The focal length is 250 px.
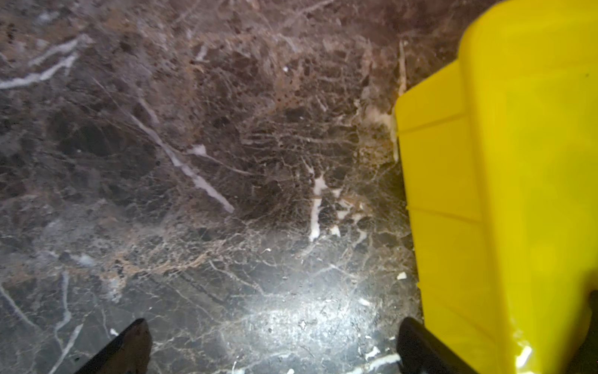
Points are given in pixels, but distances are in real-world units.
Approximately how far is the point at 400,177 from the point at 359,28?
0.295 feet

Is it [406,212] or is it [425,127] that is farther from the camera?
[406,212]

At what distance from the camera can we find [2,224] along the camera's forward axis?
14.2 cm

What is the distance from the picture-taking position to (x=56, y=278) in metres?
0.15

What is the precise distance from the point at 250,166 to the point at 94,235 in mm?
108

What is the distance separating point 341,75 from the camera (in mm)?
160

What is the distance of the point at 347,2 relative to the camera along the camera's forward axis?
158 mm

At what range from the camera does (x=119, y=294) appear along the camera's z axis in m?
0.15

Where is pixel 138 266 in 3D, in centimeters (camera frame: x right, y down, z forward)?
(-10.4, 4.8, 15.2)

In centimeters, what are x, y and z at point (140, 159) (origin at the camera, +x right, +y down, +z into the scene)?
(-10.0, -1.6, 14.9)

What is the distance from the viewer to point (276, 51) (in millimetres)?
155

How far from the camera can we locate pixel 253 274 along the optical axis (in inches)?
6.30

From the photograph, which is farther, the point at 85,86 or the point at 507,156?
the point at 85,86

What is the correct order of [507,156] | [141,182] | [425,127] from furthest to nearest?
[141,182] > [425,127] > [507,156]

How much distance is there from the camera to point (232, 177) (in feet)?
0.51

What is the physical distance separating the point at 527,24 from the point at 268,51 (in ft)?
0.38

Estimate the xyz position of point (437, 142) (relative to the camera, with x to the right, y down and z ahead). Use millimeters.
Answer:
(62, -19, 121)

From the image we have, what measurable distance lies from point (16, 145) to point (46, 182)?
0.092 feet

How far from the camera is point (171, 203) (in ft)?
0.50

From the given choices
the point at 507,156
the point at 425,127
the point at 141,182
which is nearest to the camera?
the point at 507,156

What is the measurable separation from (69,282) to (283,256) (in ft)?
0.46
